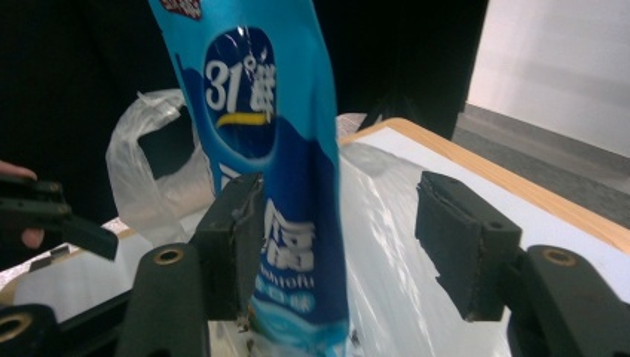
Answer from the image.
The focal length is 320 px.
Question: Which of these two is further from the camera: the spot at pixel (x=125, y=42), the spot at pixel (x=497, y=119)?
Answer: the spot at pixel (x=497, y=119)

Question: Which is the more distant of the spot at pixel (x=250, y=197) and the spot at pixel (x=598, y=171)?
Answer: The spot at pixel (x=598, y=171) is more distant.

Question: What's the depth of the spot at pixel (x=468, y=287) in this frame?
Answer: Maybe 0.073m.

